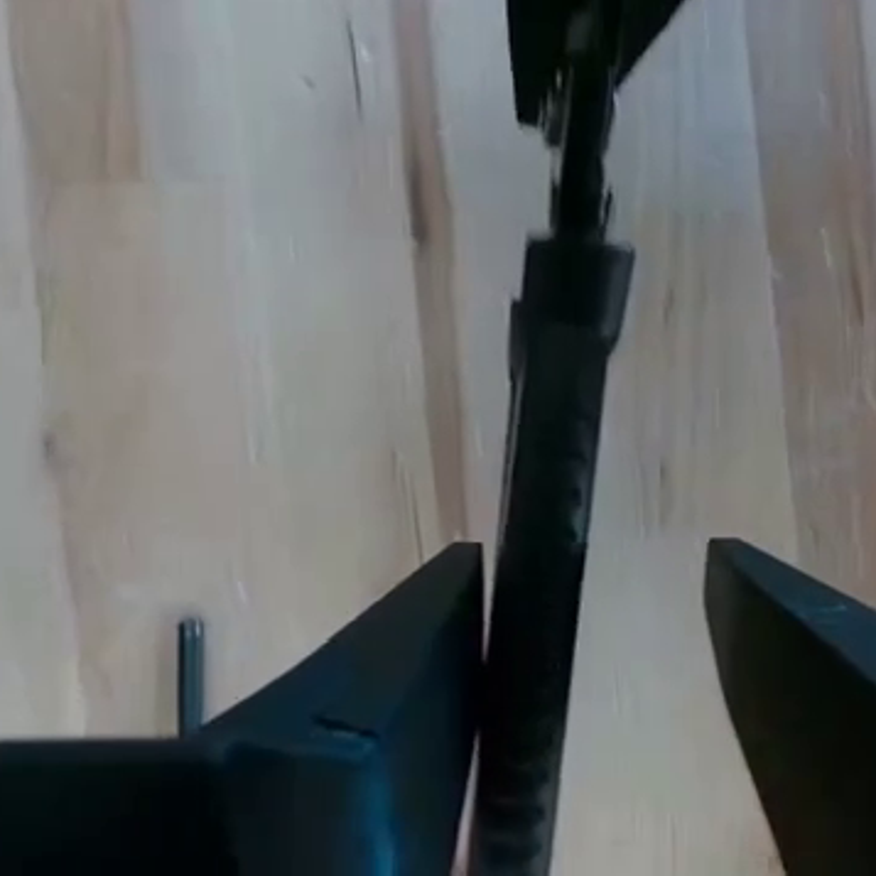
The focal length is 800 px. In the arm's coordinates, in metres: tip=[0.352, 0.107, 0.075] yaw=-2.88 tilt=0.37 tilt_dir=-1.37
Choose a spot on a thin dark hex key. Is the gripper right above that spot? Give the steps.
Thin dark hex key: pixel (187, 631)
Where the gripper would land: (562, 517)
Offset right in the image ~ -0.089 m
Offset up in the image ~ -0.027 m
Image right, in the arm's axes = (cos(yaw), sin(yaw)) = (cos(-2.88), sin(-2.88)) = (-0.966, -0.259)
Image up, in the arm's axes = (-sin(yaw), cos(yaw)) = (0.259, -0.966)
Move = offset right * image right + offset up * image up = -0.089 * (-0.966, -0.259) + (-0.027) * (0.259, -0.966) = (0.079, 0.049) m
New position = tip + move = (0.352, 0.107) + (0.079, 0.049) = (0.431, 0.156) m
Length of the move = sqrt(0.079**2 + 0.049**2) = 0.093 m
Lined up (within 0.02 m)? 0.093 >= 0.02, so no
